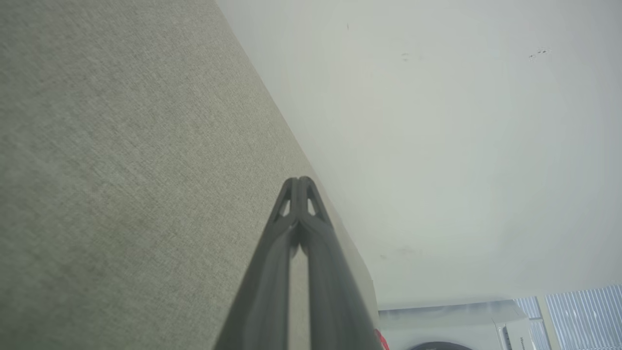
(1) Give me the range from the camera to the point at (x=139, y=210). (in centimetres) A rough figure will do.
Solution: 15 cm.
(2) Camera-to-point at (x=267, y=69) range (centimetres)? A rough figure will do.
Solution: 56 cm.
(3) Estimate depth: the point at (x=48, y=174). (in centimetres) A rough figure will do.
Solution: 11 cm.
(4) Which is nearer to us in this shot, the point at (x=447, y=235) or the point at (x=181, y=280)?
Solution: The point at (x=181, y=280).
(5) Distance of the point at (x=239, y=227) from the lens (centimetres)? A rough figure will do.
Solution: 23 cm.
